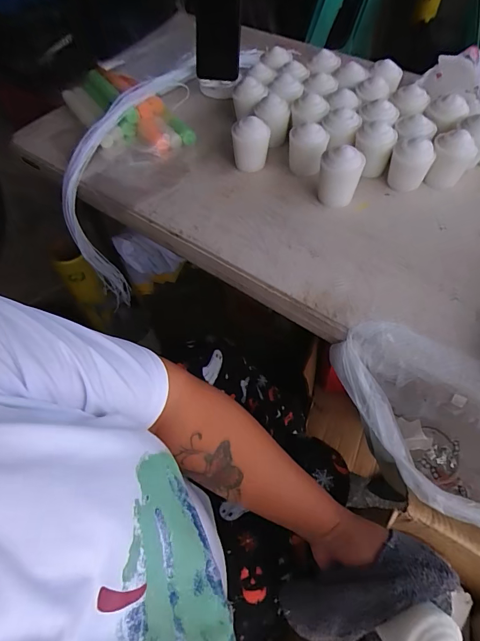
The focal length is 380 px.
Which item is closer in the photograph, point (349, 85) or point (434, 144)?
point (434, 144)

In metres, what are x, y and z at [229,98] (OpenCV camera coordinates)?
(-0.020, -0.419, 0.717)

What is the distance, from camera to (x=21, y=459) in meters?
0.20

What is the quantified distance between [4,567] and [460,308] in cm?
47.5

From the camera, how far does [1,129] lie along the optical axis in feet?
4.91

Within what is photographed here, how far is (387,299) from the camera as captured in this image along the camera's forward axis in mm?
452

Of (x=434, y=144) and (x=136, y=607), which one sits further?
(x=434, y=144)

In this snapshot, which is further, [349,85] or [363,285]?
[349,85]

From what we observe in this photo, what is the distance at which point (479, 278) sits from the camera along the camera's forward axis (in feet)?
1.55

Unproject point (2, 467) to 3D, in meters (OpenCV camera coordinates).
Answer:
(-0.116, 0.072, 0.188)

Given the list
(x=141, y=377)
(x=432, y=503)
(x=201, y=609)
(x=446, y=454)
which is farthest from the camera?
(x=446, y=454)

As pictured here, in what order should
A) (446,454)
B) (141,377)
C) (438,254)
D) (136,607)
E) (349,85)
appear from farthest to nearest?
(349,85) → (446,454) → (438,254) → (141,377) → (136,607)

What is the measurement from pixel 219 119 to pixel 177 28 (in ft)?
0.83

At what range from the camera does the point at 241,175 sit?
59.2 centimetres

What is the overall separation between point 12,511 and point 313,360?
811 mm

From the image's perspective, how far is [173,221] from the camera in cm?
54.2

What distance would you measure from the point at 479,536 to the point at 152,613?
0.40m

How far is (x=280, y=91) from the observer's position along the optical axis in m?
0.60

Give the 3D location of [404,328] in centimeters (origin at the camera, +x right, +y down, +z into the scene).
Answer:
(18.8, 0.9, 43.4)

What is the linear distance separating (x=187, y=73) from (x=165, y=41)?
0.232 ft

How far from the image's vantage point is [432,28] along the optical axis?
1786 mm

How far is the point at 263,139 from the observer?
55.0 centimetres

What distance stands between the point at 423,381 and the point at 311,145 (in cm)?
35.9
